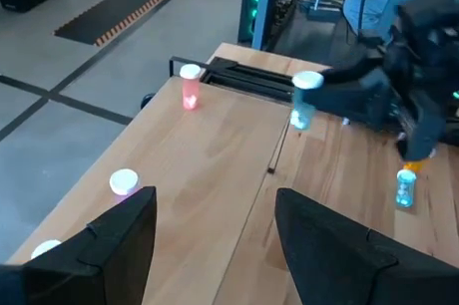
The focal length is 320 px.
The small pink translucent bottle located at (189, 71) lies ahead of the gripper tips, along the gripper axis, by 35.5 cm.
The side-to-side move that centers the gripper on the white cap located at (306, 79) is 10.7 cm to the right.
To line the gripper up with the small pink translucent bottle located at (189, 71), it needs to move 1.6 cm to the left.
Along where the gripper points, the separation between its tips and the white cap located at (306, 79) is 24.2 cm.
